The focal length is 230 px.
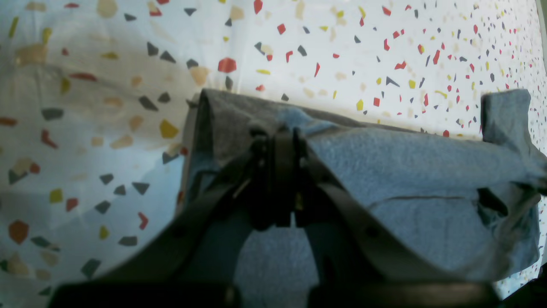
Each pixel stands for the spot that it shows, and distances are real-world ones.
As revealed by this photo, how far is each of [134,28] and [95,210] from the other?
12.7 centimetres

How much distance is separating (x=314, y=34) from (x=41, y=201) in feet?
0.80

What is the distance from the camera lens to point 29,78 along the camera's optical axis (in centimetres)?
13.6

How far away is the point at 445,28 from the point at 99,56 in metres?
0.39

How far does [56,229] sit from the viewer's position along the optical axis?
144 mm

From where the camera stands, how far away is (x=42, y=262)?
0.464 ft

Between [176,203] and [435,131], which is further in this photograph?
[435,131]

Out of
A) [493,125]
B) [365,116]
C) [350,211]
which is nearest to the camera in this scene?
[350,211]

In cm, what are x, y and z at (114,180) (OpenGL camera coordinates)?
(-11.1, -1.6, -15.7)

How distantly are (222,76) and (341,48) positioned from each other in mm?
128

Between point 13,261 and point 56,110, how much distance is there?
0.09 meters

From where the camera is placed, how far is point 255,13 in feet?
0.64

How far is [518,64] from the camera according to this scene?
412 mm

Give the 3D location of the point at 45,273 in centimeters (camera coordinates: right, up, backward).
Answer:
(-14.5, -7.3, -14.2)

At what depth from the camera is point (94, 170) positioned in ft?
0.50

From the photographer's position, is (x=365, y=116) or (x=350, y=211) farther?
(x=365, y=116)

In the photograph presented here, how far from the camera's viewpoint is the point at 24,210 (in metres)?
0.14

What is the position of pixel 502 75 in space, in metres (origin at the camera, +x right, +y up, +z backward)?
(0.381, 0.136, -0.387)

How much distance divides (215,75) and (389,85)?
0.20m

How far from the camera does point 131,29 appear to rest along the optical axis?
0.519 ft

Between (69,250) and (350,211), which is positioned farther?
(69,250)

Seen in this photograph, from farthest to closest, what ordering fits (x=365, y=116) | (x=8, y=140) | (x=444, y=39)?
(x=444, y=39)
(x=365, y=116)
(x=8, y=140)

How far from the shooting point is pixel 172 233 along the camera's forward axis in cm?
6.4
